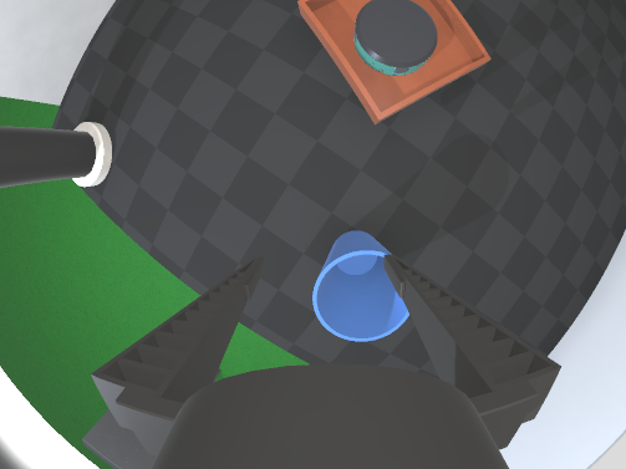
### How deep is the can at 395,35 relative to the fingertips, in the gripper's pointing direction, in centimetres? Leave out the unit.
10.3

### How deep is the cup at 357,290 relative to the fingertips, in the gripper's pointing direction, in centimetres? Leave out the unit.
9.8

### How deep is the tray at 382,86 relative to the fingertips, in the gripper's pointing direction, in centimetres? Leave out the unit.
13.7

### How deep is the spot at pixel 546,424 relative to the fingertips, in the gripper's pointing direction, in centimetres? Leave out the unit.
1.7

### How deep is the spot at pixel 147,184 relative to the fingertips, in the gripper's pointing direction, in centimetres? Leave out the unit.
15.1

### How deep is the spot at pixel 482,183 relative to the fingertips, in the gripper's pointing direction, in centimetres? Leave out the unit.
13.1

